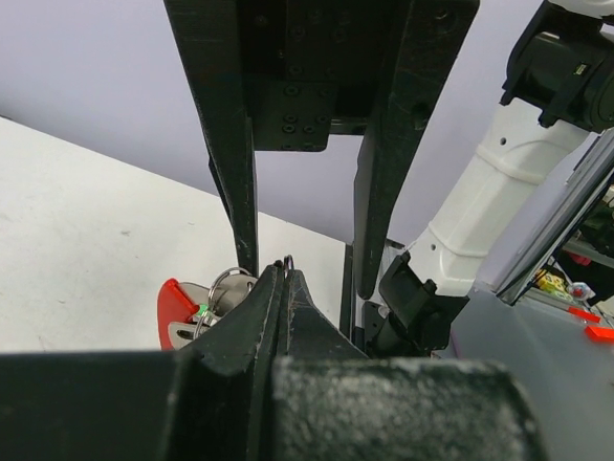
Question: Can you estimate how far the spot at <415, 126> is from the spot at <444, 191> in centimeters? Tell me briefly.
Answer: Around 61.1 cm.

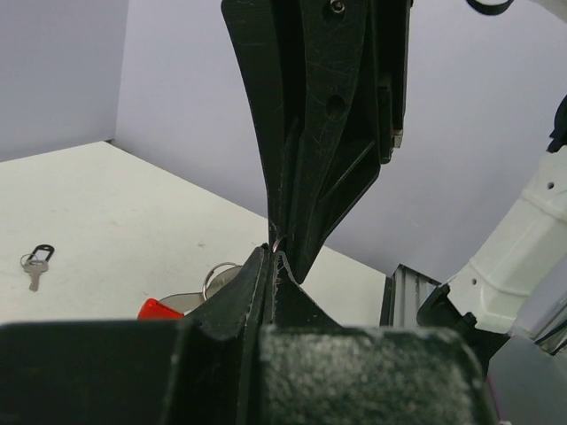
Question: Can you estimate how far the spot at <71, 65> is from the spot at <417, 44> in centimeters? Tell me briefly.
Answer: Around 64.4 cm.

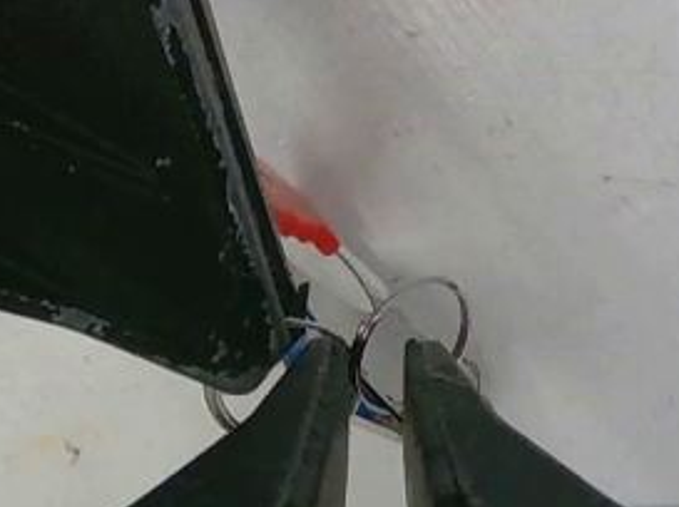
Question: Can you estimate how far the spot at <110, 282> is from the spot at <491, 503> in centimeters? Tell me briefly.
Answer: Around 7.0 cm.

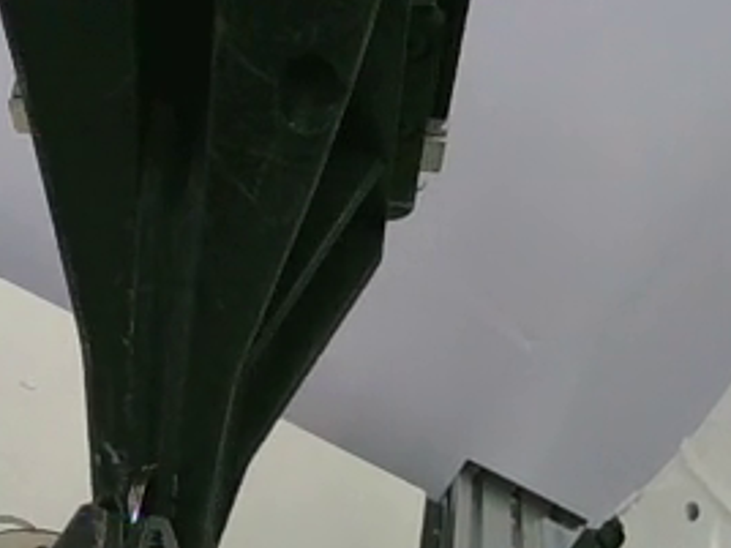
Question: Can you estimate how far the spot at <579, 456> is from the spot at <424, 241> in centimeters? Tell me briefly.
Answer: Around 18.5 cm.

